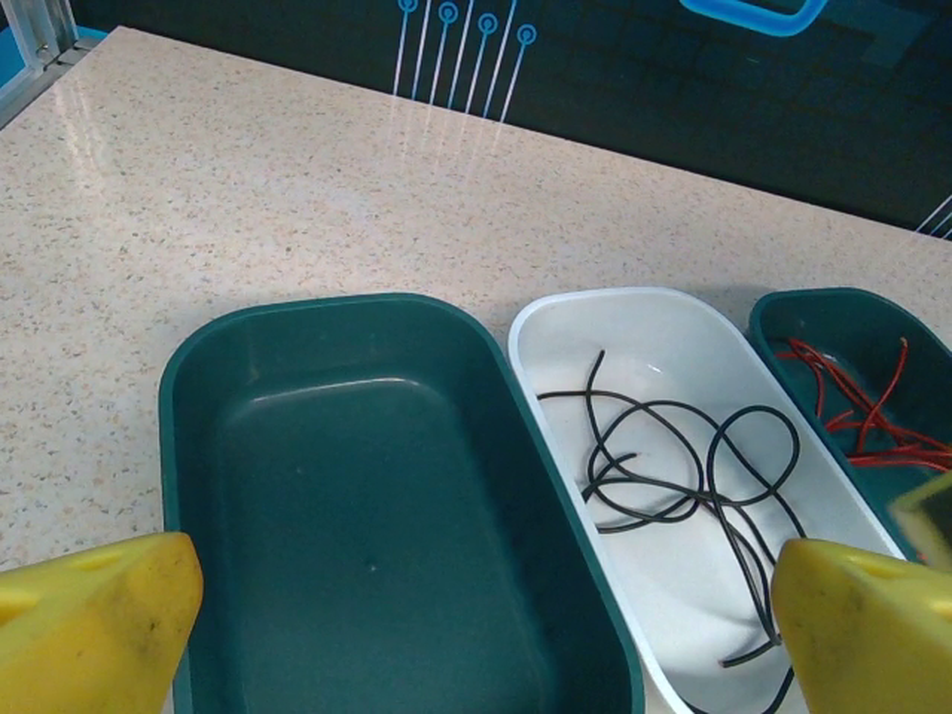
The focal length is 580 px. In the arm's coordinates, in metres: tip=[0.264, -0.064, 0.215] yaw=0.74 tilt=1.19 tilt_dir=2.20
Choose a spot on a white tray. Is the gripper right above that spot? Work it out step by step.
White tray: at (673, 348)
Going straight down, the gripper lands: below the picture
Error right in the picture ≈ 0.180 m
Error up in the picture ≈ 0.228 m
Picture right, in the arm's axes = (cos(yaw), sin(yaw)) = (cos(0.74), sin(0.74)) = (0.738, 0.674)
Picture up, in the arm's axes = (-sin(yaw), cos(yaw)) = (-0.674, 0.738)
Move = error right × picture right + error up × picture up = 0.180 × (0.738, 0.674) + 0.228 × (-0.674, 0.738) = (-0.021, 0.290) m
Goal = tip + move = (0.264, -0.064) + (-0.021, 0.290) = (0.243, 0.226) m
Length of the move = √((-0.021)² + 0.290²) = 0.291 m
Lined up (within 0.02 m)? 0.291 ≥ 0.02, so no
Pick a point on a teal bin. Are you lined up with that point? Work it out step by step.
Teal bin: at (362, 482)
Going straight down, the gripper lands: below the picture
Error right in the picture ≈ -0.014 m
Error up in the picture ≈ 0.113 m
Picture right, in the arm's axes = (cos(yaw), sin(yaw)) = (cos(0.74), sin(0.74)) = (0.738, 0.674)
Picture up, in the arm's axes = (-sin(yaw), cos(yaw)) = (-0.674, 0.738)
Move = error right × picture right + error up × picture up = -0.014 × (0.738, 0.674) + 0.113 × (-0.674, 0.738) = (-0.086, 0.074) m
Goal = tip + move = (0.264, -0.064) + (-0.086, 0.074) = (0.178, 0.010) m
Length of the move = √((-0.086)² + 0.074²) = 0.113 m
Lined up (within 0.02 m)? 0.113 ≥ 0.02, so no
